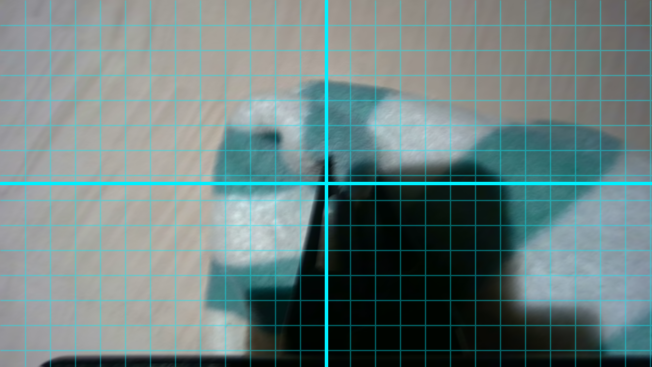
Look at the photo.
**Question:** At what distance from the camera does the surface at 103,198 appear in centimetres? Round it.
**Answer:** around 20 centimetres

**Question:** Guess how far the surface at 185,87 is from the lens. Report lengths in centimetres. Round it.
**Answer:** around 20 centimetres

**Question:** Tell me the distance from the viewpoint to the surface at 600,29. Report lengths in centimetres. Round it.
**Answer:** around 18 centimetres

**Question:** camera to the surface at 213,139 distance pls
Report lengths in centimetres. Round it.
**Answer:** around 19 centimetres

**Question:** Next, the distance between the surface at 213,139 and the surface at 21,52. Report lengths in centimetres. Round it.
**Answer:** around 14 centimetres

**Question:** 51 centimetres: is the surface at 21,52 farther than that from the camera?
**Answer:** no

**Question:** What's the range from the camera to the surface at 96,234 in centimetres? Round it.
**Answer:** around 20 centimetres

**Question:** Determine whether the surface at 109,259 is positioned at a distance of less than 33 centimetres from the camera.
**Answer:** yes

